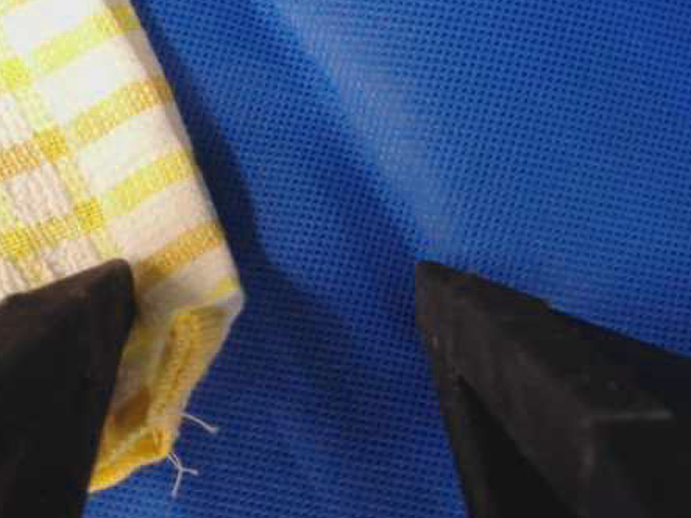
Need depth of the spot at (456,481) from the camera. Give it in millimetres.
I'd estimate 173 millimetres.
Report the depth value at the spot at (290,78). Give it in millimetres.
Maybe 185 millimetres.
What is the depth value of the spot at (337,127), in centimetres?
I'd estimate 18.3 centimetres.
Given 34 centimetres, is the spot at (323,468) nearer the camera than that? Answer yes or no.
Yes.
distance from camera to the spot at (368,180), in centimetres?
18.1 centimetres.
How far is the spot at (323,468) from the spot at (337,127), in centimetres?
About 6.0 centimetres.
